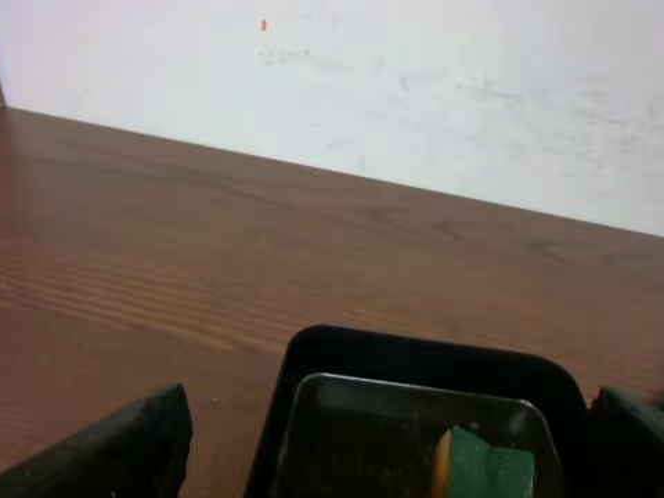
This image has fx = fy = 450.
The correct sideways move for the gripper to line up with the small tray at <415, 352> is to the right.
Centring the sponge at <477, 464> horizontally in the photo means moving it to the left.
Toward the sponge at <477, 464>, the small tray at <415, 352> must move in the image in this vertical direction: down.
